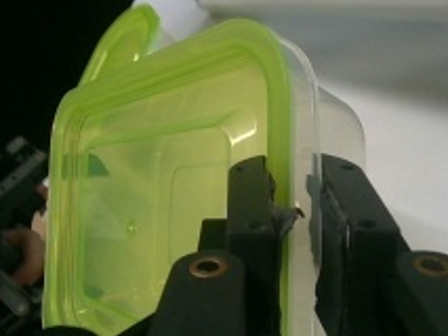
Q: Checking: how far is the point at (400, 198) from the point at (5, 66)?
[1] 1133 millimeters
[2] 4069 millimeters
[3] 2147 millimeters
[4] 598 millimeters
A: 1
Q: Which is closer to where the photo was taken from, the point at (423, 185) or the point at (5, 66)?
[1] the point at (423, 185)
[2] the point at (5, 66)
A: 1
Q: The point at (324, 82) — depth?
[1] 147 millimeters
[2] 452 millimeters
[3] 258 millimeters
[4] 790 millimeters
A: 3
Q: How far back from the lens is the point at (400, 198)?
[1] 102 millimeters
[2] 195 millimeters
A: 2
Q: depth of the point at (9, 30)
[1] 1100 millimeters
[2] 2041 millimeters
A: 1
